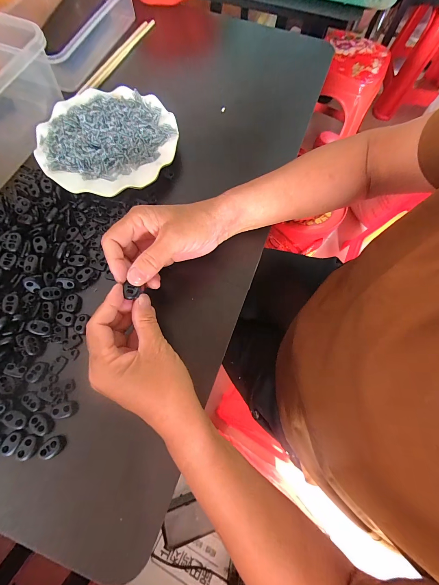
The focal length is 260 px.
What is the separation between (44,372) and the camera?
0.27 m

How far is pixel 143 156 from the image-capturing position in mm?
361

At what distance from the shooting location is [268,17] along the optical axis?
20.99 inches

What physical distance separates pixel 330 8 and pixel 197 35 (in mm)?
267

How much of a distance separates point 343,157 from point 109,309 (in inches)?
11.78

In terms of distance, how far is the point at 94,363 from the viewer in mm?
205

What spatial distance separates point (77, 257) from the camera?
1.011ft

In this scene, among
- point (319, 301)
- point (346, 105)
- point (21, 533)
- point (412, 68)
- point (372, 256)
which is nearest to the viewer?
point (21, 533)

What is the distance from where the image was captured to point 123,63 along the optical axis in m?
0.46

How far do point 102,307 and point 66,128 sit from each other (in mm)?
295

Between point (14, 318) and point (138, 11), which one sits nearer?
point (14, 318)

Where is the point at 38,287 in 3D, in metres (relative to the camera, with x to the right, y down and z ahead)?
(-0.196, -0.005, 0.286)

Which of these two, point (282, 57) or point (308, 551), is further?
point (282, 57)

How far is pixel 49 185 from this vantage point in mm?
333

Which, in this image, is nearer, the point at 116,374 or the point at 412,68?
the point at 116,374

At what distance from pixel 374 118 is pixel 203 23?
139.4cm

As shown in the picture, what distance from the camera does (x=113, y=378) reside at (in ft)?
0.68

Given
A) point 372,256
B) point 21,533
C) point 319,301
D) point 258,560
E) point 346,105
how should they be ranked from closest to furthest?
point 258,560 → point 21,533 → point 372,256 → point 319,301 → point 346,105

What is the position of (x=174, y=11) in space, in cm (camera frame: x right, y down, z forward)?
(-8.5, -53.5, 50.0)

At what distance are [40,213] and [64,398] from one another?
0.22 metres

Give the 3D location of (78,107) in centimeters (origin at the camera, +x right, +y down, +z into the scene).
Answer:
(-20.2, -26.6, 37.8)

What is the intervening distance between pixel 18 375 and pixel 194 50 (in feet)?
1.97

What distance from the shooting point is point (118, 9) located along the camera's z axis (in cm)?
48.8
